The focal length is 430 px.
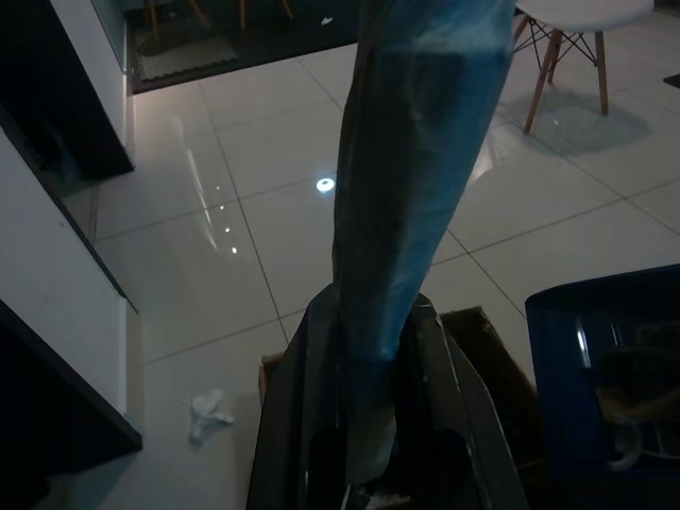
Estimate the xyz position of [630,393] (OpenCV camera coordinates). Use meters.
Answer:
(0.360, 0.170, 0.527)

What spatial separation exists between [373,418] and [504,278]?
1.002m

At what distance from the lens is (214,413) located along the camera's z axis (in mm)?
835

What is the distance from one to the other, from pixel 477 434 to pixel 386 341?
19 mm

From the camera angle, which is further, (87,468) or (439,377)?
(87,468)

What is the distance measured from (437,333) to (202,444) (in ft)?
2.803

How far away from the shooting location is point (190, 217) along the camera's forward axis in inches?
49.03

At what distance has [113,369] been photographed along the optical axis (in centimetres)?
80.1

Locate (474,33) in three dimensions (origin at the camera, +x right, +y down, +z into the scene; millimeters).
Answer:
(17, -29, 55)

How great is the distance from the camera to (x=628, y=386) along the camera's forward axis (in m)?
0.532

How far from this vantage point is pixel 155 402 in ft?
2.836

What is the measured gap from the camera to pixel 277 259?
1108 millimetres

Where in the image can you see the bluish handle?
(404, 211)

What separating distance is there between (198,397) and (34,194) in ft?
1.572

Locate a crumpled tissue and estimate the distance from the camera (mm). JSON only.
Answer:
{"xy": [208, 412], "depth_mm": 838}

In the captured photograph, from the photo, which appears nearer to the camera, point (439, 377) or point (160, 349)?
point (439, 377)

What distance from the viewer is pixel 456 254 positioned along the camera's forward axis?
1077 millimetres

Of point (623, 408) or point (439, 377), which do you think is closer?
point (439, 377)

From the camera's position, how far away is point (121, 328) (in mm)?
899
